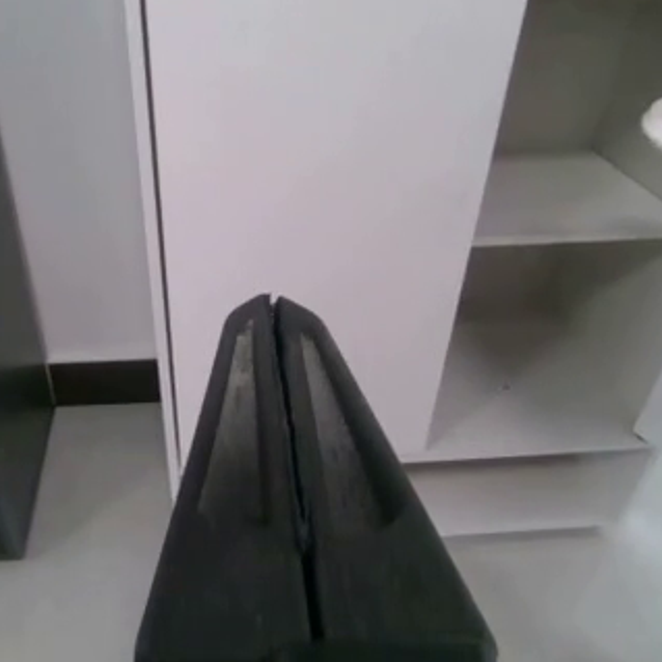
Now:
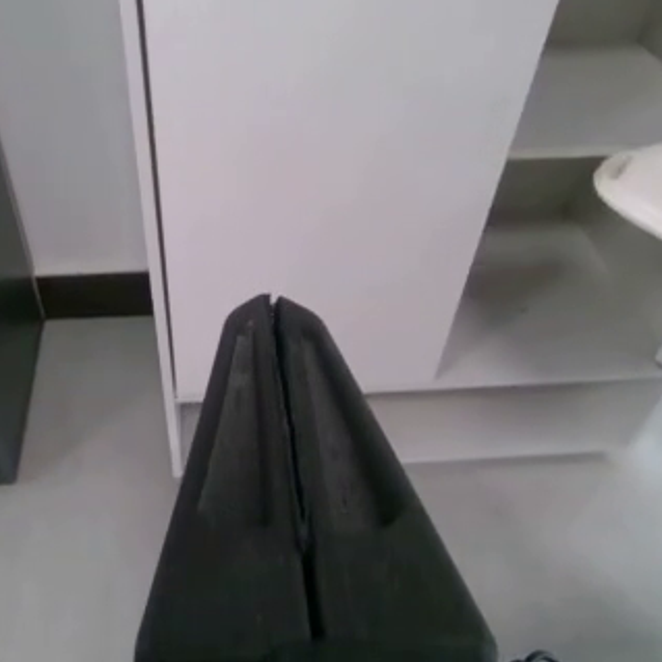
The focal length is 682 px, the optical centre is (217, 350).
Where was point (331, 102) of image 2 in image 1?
[315, 192]
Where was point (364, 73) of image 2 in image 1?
[343, 167]
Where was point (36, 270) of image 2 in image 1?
[49, 358]
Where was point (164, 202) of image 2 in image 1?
[171, 280]
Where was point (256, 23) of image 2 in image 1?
[250, 127]
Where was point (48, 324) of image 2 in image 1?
[59, 411]
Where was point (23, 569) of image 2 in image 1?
[29, 643]
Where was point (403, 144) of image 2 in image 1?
[381, 228]
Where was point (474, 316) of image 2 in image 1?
[460, 390]
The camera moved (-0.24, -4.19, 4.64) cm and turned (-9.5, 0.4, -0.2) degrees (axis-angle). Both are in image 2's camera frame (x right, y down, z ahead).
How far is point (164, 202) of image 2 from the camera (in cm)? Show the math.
Match in image 1: (171, 280)
Lens distortion: small
With the camera's turn undone = (171, 280) rotated by (9.5, -0.4, 0.2) degrees = (165, 162)
Shift in y = 162 - 202 = -40 px
Pixels from centre = 162 - 350 = -188 px
Depth = (focal length · move down - pixels from centre · move ahead) / shift = (682 · (-4.19) - (-188) · 4.64) / (-40) = (-2857.58 - (-872.32)) / (-40) = -1985.26 / (-40) = 49.6 cm
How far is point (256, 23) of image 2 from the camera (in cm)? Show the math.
Match in image 1: (250, 127)
Lens distortion: small
With the camera's turn undone = (250, 127) rotated by (9.5, -0.4, 0.2) degrees = (248, -6)
Shift in y = -6 - 23 = -29 px
Pixels from centre = -6 - 350 = -356 px
Depth = (focal length · move down - pixels from centre · move ahead) / shift = (682 · (-4.19) - (-356) · 4.64) / (-29) = (-2857.58 - (-1651.84)) / (-29) = -1205.74 / (-29) = 41.6 cm
